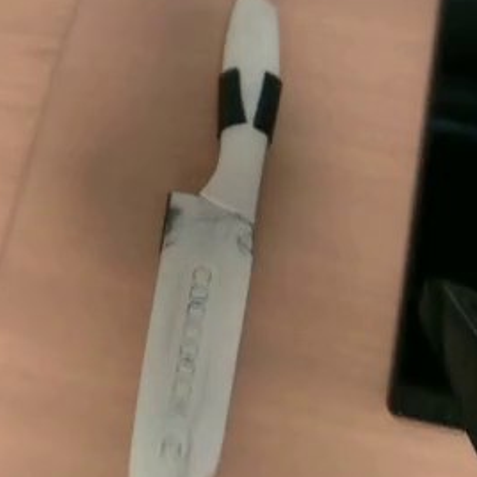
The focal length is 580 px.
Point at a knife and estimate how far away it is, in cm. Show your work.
Pixel: (207, 234)
Edge pixels: (160, 260), (250, 275)
Span in the image = sqrt((250 - 160)^2 + (275 - 260)^2) = 91 px
Physical span ≈ 4.4 cm
Depth = focal length * physical span / span in the image = 580 * 4.4 / 91 = 28.0 cm
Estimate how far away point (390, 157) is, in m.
0.306
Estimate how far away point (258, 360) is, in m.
0.282
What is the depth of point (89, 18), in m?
0.323
